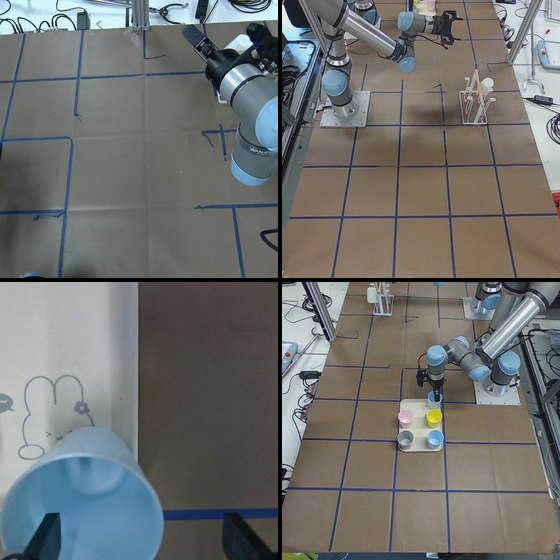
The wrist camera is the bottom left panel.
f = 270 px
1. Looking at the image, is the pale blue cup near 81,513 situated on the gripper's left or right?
left
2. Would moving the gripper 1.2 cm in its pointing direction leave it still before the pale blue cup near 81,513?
yep
